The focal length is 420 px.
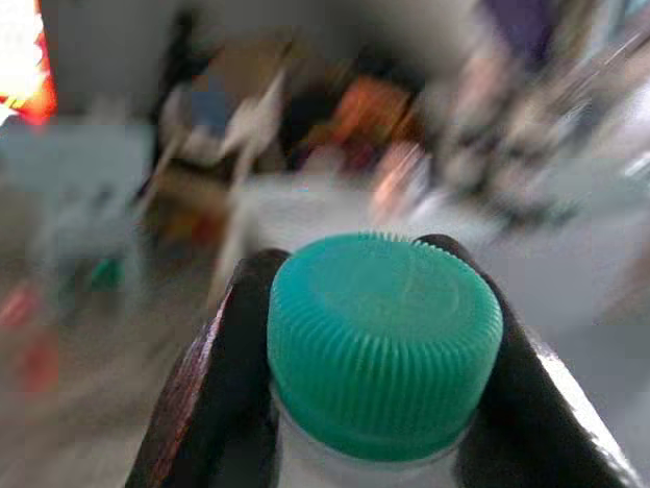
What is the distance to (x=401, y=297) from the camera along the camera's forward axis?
6.1cm

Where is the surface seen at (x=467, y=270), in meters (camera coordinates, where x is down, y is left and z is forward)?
(0.004, -0.023, 0.069)

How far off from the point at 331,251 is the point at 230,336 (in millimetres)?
21

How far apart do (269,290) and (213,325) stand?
0.035ft

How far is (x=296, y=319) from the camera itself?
5.9 centimetres

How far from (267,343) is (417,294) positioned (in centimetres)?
2.3

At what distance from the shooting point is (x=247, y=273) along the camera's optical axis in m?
0.07

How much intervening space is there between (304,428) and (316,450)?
0.01 meters

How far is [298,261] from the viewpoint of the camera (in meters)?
0.07

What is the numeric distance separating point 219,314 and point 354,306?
21 millimetres

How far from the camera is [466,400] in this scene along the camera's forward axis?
59 mm

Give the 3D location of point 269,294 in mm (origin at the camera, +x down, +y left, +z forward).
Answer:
(8, 9, 68)

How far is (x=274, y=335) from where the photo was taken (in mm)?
61

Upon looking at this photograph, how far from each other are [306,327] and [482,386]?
0.03m

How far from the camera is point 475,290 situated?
6.5cm

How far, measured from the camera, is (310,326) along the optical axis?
0.06 meters

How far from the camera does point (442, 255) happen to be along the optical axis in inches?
2.78

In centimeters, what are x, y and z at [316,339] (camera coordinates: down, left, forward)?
(1.3, 0.1, 5.6)
